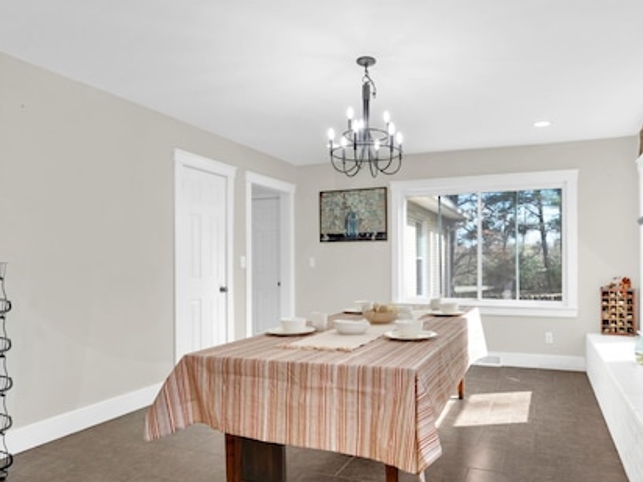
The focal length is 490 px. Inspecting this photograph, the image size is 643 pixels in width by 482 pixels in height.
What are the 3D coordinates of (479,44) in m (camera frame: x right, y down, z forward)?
(0.94, -1.15, 2.87)

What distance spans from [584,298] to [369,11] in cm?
374

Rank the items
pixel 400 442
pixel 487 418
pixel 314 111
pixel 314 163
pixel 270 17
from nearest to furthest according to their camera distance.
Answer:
pixel 400 442, pixel 270 17, pixel 487 418, pixel 314 111, pixel 314 163

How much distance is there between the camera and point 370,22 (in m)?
2.67

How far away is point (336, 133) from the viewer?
4.84 m

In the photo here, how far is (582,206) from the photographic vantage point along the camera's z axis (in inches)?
189

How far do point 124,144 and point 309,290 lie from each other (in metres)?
2.92

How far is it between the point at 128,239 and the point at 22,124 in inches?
41.0

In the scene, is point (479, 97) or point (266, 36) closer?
point (266, 36)

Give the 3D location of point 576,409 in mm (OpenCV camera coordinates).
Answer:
(1960, 1292, 3500)

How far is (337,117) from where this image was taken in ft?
14.3

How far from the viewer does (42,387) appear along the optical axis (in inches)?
130

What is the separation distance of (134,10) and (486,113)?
2743 millimetres

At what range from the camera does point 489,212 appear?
5362 mm

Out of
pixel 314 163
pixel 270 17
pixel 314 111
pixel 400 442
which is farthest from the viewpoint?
pixel 314 163

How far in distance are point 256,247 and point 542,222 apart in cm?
360

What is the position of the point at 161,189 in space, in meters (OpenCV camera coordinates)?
(-1.32, -0.42, 4.29)

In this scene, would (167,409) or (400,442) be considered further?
(167,409)

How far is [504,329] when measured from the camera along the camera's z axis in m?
5.09

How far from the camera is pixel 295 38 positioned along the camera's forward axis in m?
2.88

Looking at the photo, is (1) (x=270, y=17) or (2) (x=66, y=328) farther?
(2) (x=66, y=328)

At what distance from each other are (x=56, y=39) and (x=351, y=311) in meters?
2.41

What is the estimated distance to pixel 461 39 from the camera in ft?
9.26
